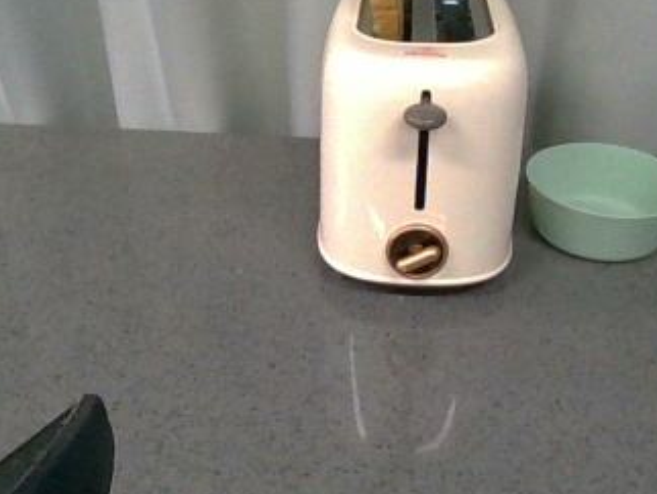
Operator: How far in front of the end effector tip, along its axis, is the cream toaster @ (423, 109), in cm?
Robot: Roughly 36.2 cm ahead of the tips.
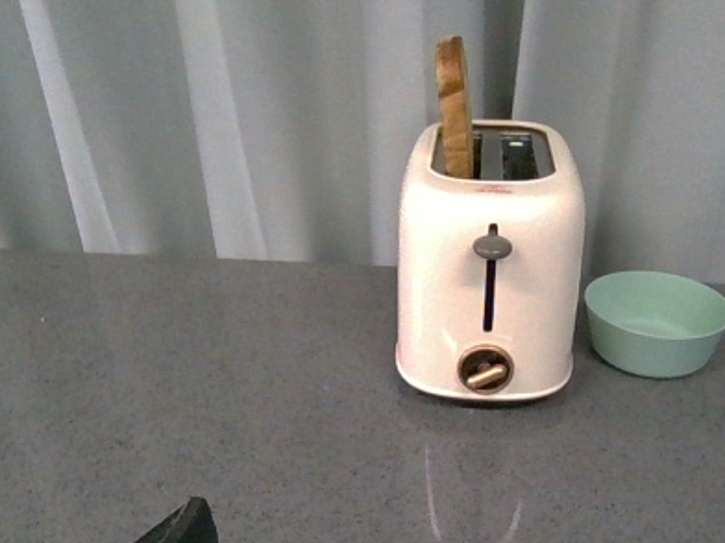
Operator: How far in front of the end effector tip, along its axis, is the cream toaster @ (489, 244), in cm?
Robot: Roughly 36.2 cm ahead of the tips.
